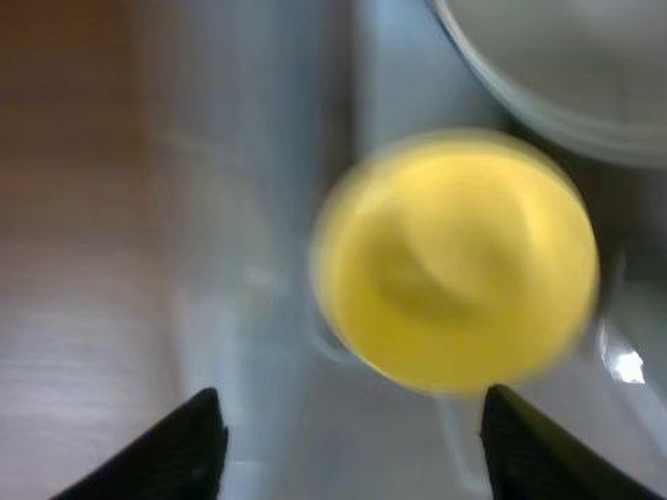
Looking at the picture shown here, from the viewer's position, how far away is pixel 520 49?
0.19 metres

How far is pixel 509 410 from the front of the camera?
0.08 metres

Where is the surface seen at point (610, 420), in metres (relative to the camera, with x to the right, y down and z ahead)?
(0.177, 0.109, 0.276)

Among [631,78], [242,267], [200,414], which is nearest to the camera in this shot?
[200,414]

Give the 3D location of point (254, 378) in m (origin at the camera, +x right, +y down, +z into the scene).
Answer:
(-0.050, 0.083, 0.294)

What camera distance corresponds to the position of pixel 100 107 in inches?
9.98

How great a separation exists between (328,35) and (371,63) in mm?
26

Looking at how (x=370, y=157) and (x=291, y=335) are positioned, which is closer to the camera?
(x=370, y=157)

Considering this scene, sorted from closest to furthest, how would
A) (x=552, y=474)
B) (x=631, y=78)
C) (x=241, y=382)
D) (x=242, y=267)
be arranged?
(x=552, y=474), (x=631, y=78), (x=242, y=267), (x=241, y=382)

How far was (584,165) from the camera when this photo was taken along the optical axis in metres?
0.23

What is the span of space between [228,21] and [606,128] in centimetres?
18.6

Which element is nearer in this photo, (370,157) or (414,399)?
(370,157)

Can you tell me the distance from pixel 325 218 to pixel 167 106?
10.5 cm

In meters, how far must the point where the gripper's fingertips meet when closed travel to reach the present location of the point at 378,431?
0.22

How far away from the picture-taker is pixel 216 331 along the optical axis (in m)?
0.29

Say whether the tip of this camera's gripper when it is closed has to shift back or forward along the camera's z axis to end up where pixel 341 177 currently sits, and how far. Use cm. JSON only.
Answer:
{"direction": "forward", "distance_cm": 15.5}

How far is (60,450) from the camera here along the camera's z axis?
32.7cm

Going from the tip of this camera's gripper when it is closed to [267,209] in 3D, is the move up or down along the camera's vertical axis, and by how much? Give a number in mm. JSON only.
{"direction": "up", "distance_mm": 57}

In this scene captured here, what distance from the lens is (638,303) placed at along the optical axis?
0.23 m

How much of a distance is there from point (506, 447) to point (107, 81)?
26.1cm

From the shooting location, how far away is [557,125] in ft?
0.54

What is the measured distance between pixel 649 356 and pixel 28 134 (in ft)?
1.14

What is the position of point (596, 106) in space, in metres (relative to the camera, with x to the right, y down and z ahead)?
(0.111, -0.061, 0.183)

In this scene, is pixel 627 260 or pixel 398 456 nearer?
pixel 627 260

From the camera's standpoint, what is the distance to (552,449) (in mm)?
64

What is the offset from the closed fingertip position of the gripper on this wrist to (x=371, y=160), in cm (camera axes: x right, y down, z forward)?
(1.7, -8.3, 15.0)

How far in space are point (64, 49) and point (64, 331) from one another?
0.17 m
